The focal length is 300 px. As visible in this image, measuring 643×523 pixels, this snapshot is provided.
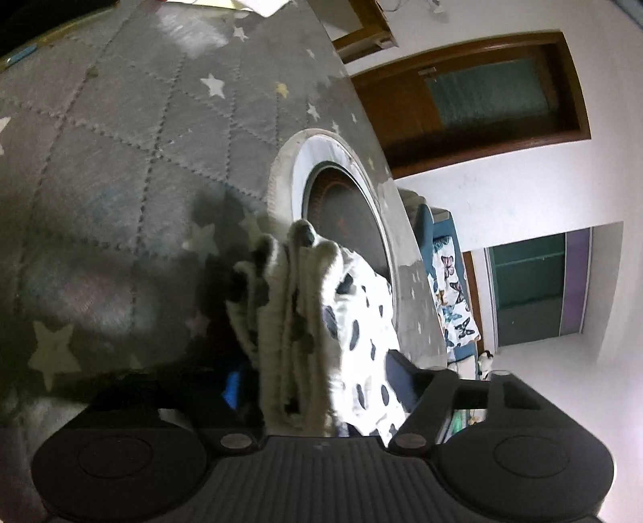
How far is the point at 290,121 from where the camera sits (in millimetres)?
254

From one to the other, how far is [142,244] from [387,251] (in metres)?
0.40

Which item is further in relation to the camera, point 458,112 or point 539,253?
point 539,253

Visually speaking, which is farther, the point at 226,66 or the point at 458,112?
the point at 458,112

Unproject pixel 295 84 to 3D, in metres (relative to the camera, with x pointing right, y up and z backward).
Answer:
(-0.028, 0.222, -0.281)

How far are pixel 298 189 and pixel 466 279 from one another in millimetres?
2563

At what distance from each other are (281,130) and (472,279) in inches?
116.18

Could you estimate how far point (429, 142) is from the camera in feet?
6.99

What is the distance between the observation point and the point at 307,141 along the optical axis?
28.4 centimetres

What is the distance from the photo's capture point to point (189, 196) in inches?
5.66

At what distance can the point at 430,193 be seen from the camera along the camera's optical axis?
2.18 m

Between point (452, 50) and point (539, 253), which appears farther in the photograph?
point (539, 253)

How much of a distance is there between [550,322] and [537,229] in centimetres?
187.7

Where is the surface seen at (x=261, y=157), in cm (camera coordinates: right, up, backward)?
(-4.5, 9.3, -20.6)

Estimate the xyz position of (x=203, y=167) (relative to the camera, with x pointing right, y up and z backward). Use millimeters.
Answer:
(-68, 66, -154)

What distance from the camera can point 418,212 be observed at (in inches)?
76.42

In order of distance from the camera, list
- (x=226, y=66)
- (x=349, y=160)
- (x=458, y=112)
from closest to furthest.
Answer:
1. (x=226, y=66)
2. (x=349, y=160)
3. (x=458, y=112)

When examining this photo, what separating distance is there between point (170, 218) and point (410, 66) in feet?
7.30

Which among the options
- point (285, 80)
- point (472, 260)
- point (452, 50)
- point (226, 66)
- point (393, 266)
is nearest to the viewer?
point (226, 66)

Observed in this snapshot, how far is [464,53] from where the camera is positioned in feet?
4.68

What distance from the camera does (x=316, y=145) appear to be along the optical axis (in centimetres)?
30.4

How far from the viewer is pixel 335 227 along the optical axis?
12.35 inches

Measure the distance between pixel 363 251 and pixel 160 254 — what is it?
0.28m
